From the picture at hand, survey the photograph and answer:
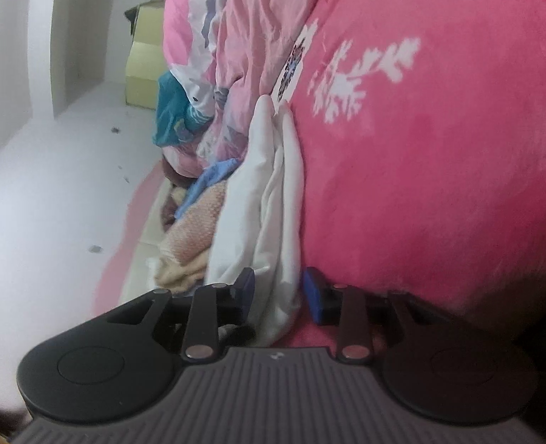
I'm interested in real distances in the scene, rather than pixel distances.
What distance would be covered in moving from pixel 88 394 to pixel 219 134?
3.200ft

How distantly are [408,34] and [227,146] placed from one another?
823mm

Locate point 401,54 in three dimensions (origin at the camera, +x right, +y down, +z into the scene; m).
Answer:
(0.064, -0.083, 0.101)

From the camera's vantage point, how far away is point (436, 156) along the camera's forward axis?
78 millimetres

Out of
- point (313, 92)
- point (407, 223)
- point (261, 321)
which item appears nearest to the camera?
point (407, 223)

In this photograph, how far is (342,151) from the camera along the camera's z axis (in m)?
0.148

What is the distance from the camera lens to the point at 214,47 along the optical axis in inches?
27.11

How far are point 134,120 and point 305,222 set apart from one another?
2.651 m

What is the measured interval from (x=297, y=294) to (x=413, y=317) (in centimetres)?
9.4

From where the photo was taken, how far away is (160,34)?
5.798 feet

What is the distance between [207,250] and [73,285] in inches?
44.50

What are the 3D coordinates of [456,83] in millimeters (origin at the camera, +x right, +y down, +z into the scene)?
(65, -49, 68)

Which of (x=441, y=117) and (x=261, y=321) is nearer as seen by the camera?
(x=441, y=117)

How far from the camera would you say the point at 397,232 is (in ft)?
0.307

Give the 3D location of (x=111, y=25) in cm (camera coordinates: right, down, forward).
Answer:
(-177.1, -210.0, 186.9)

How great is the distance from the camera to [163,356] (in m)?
0.053

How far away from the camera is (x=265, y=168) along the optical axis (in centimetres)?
23.4

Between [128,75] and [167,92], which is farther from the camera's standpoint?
[128,75]

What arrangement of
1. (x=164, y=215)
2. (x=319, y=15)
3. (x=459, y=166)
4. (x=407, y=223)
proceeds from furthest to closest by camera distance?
(x=164, y=215) → (x=319, y=15) → (x=407, y=223) → (x=459, y=166)

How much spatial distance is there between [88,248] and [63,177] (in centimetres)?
71.2

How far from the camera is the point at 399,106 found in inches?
3.94

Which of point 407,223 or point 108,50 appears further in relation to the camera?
point 108,50

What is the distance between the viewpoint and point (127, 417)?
3.4 centimetres
